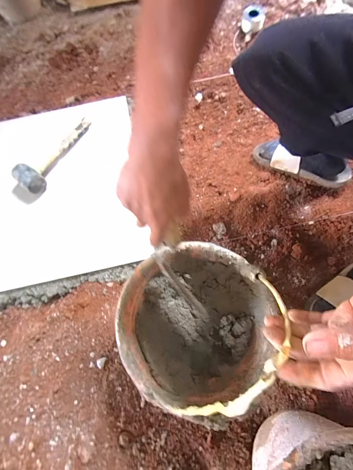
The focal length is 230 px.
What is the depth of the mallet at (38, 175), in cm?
70.3
